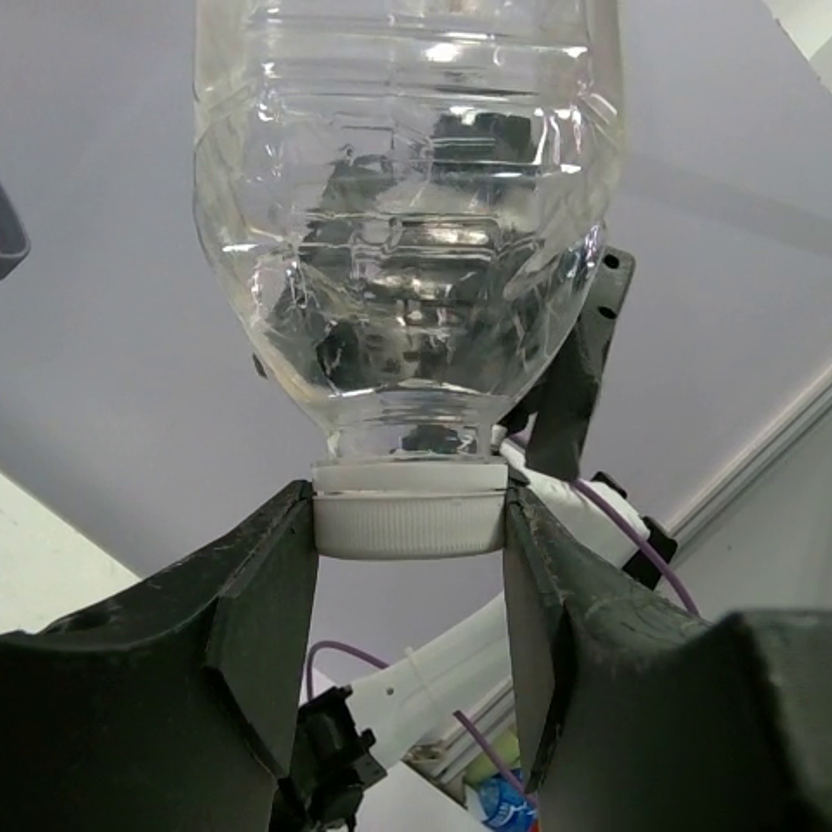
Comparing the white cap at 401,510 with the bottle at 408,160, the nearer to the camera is the bottle.
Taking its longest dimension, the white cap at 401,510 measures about 3.6 cm.
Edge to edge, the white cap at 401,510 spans 1.8 cm.
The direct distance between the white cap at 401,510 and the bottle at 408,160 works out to 6.1 cm.
